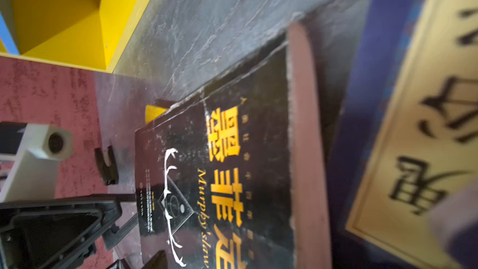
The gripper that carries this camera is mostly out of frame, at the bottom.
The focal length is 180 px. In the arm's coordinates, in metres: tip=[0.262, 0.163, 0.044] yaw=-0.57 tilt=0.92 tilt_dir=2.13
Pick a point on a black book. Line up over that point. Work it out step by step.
Black book: pixel (220, 197)
Where the gripper would land: (235, 262)
Offset right in the image ~ -0.011 m
Offset up in the image ~ 0.030 m
Image right, in the arm's axes = (cos(yaw), sin(yaw)) = (cos(-0.57), sin(-0.57)) = (0.842, -0.540)
Image up, in the arm's axes = (-sin(yaw), cos(yaw)) = (0.540, 0.842)
Move = offset right * image right + offset up * image up = -0.011 * (0.842, -0.540) + 0.030 * (0.540, 0.842) = (0.007, 0.031) m
Goal = tip + move = (0.262, 0.163) + (0.007, 0.031) = (0.269, 0.194) m
Distance to move = sqrt(0.007**2 + 0.031**2) = 0.032 m
Already lined up (within 0.02 m)? 0.032 >= 0.02, so no
